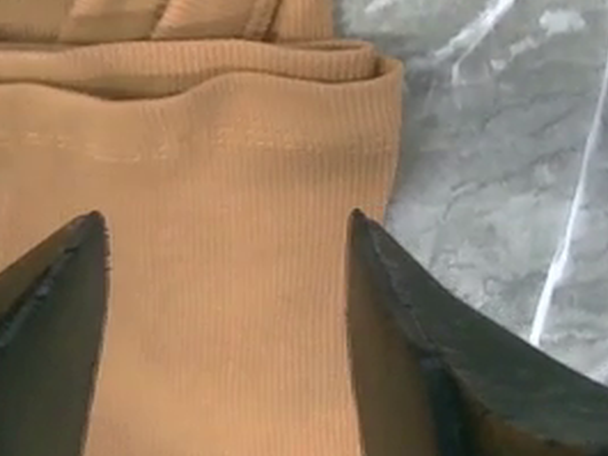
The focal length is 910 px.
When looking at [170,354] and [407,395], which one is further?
[170,354]

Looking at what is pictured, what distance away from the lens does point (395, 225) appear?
0.703 feet

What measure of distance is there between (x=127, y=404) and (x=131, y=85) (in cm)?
8.0

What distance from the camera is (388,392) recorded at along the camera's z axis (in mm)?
105

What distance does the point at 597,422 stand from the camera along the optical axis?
0.071m

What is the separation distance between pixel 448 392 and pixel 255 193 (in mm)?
128

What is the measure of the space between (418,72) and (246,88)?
0.129ft

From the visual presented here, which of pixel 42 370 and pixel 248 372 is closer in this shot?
pixel 42 370

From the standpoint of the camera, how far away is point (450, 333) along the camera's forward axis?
98 millimetres

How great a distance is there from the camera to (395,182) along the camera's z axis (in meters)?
0.211

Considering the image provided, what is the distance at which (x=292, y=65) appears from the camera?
0.639 ft

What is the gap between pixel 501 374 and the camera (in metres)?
0.087

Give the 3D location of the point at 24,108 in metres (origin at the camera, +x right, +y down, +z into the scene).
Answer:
(-0.065, -0.028, 0.204)

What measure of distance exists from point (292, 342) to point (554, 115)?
79 millimetres

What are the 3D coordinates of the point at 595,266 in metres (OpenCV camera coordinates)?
(0.066, 0.008, 0.210)

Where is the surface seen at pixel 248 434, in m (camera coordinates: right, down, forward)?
(-0.014, 0.049, 0.223)

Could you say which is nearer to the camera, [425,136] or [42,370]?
[42,370]

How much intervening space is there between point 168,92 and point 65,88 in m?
0.024

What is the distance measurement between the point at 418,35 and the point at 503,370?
0.412 ft

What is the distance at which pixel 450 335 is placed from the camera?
0.319 ft

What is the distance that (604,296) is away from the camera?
0.211 m
